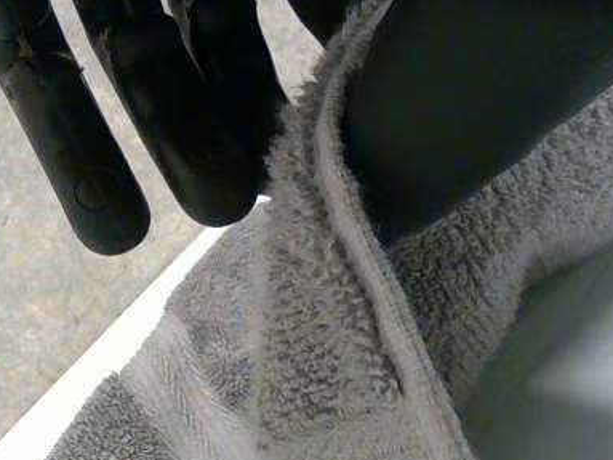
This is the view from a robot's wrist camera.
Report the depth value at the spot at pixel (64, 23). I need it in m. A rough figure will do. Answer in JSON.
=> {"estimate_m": 0.64}
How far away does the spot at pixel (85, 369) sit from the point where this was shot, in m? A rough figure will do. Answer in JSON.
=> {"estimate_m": 0.63}
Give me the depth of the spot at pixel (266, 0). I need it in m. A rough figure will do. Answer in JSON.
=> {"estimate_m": 0.73}
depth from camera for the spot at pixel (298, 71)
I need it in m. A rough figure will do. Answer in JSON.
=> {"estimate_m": 0.74}
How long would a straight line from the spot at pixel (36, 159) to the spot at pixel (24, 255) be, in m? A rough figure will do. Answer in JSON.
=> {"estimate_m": 0.10}
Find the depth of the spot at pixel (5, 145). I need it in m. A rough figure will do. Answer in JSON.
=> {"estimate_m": 0.62}
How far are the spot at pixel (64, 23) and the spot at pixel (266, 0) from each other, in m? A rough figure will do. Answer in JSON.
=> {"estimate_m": 0.23}
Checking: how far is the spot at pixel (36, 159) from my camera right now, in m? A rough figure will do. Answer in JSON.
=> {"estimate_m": 0.63}
